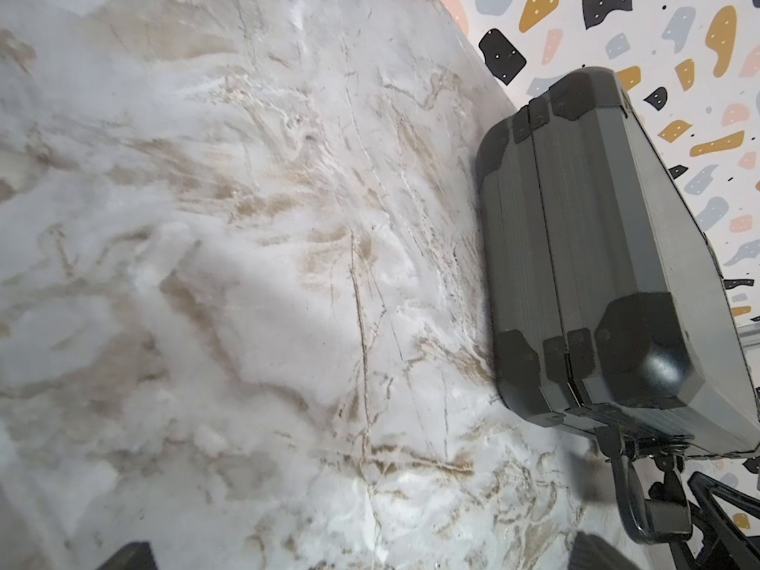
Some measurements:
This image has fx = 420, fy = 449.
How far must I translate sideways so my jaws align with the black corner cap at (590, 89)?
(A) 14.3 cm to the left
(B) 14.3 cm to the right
B
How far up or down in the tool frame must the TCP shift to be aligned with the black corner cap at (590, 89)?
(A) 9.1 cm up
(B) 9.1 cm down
A
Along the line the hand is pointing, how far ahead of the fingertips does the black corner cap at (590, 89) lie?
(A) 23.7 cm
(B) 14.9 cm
A
